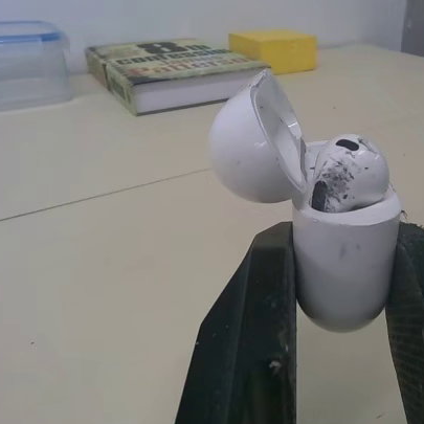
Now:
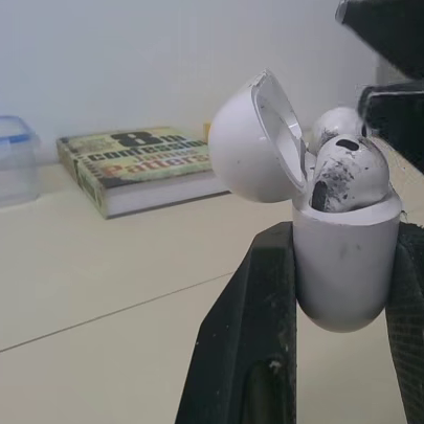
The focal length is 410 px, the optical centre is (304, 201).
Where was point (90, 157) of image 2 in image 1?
[118, 61]
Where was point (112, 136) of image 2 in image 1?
[138, 45]
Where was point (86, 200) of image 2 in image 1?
[116, 102]
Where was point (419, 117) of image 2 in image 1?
moved
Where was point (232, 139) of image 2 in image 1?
moved
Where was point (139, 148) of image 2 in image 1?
[165, 54]
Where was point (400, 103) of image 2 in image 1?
moved
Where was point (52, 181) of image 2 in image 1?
[83, 86]
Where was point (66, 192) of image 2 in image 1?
[97, 95]
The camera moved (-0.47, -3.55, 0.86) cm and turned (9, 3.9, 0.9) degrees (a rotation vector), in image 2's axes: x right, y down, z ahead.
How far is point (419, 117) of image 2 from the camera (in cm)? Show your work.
Same point in image 1: it moved, so can't triangulate
Estimated depth: about 7.3 cm
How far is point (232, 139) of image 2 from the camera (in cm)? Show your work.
Same point in image 1: it moved, so can't triangulate
Estimated depth: about 6.8 cm
